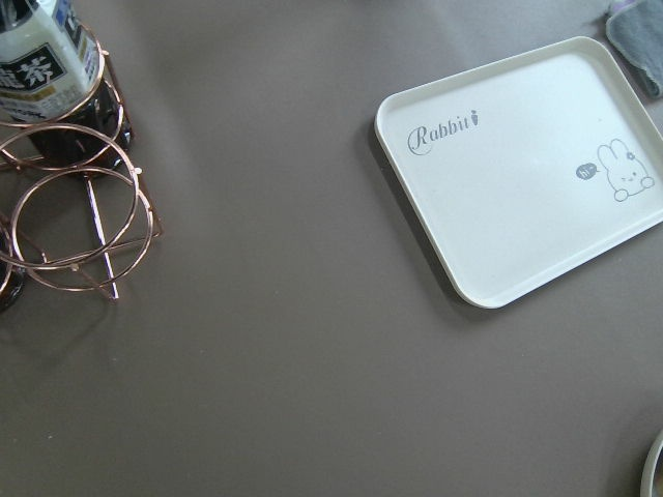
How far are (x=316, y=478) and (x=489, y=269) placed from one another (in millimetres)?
235

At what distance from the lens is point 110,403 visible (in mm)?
352

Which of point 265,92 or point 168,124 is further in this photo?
point 265,92

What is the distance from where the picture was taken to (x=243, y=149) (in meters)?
0.42

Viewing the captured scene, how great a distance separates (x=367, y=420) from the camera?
388 millimetres

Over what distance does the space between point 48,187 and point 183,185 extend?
0.10 m

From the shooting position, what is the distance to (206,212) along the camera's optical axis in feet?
1.32

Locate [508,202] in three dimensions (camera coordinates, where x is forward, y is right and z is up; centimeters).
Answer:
(46.8, 17.1, 4.7)

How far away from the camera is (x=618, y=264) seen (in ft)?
1.57

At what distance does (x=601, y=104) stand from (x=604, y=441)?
1.146ft

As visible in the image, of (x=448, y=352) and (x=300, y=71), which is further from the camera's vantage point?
(x=300, y=71)

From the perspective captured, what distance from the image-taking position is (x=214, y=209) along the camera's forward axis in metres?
0.41

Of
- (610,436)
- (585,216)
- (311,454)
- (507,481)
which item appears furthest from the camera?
(585,216)

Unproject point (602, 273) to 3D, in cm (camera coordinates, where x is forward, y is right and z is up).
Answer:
(47.1, 26.5, -2.2)

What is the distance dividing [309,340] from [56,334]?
19.0 centimetres

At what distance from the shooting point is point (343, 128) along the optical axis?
1.482 ft

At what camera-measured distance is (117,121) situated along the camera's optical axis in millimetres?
375

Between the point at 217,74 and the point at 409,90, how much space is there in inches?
7.15

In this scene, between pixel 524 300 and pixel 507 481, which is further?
pixel 524 300

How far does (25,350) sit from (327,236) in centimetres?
24.6

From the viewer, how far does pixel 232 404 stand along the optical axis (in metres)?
0.37

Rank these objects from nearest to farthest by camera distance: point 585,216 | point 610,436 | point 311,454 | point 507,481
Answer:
point 311,454, point 507,481, point 610,436, point 585,216

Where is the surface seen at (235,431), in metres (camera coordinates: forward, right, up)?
(0.365, -0.073, -0.136)
